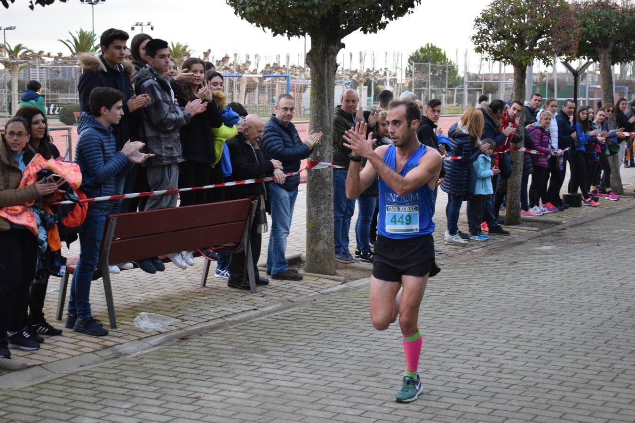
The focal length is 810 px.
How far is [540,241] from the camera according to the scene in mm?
12086

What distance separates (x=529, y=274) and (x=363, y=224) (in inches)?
84.9

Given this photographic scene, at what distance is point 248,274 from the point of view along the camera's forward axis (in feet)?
28.1

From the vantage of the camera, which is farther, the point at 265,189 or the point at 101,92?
the point at 265,189

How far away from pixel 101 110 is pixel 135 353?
6.63 ft

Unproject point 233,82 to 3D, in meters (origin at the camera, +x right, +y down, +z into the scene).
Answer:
(-4.09, -6.28, 39.22)

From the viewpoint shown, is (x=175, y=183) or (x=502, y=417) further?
(x=175, y=183)

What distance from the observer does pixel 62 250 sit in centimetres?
1071

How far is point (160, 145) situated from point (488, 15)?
7190mm

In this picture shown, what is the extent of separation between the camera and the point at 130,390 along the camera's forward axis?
18.2 ft

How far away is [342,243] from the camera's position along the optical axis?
10242 mm

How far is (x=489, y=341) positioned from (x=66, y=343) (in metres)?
3.46

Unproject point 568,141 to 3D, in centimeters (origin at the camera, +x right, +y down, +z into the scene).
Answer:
(474, -132, 1528)

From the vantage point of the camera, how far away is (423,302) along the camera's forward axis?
26.7ft

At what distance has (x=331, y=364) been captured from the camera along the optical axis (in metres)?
6.12

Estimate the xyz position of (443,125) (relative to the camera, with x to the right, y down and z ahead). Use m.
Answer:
(6.10, -4.19, 39.25)

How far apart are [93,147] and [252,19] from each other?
3.02 metres

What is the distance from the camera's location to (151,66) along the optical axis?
7.87 meters

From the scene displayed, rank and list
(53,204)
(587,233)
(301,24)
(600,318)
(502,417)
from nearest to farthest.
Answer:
(502,417) → (53,204) → (600,318) → (301,24) → (587,233)

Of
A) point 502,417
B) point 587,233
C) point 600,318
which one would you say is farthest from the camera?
point 587,233

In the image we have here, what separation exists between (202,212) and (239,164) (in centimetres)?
93

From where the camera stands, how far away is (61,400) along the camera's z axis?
17.5 ft
